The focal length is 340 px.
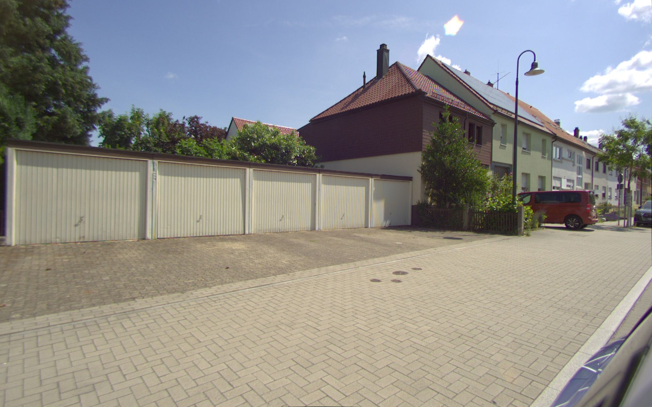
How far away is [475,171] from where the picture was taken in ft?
52.3

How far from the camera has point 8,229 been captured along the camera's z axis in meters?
7.61

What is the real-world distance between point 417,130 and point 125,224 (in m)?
13.2

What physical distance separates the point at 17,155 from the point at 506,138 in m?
24.7

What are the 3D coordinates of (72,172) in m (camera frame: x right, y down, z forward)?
(-6.18, -0.64, 8.38)

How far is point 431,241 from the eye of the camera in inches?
415

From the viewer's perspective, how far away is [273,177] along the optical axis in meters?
12.0

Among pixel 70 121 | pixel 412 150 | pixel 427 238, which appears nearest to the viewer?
pixel 427 238

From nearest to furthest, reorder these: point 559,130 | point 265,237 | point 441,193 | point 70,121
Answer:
point 265,237, point 70,121, point 441,193, point 559,130

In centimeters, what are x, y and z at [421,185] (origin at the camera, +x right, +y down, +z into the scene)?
(491, -68, 1664)

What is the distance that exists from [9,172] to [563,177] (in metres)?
36.9

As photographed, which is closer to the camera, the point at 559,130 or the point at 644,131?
the point at 644,131

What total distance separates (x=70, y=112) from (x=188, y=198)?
637 centimetres

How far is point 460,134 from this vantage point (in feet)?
50.3

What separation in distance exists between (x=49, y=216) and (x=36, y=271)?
122 inches

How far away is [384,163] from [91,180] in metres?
13.6

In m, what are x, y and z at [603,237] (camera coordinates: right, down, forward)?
(10.86, 1.39, 12.99)

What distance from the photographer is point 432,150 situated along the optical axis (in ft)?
52.1

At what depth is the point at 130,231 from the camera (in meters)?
9.20

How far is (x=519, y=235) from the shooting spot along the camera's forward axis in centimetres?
1267

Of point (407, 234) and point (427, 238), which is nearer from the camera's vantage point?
point (427, 238)

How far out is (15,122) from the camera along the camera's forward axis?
993 centimetres

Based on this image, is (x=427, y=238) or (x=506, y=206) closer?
(x=427, y=238)
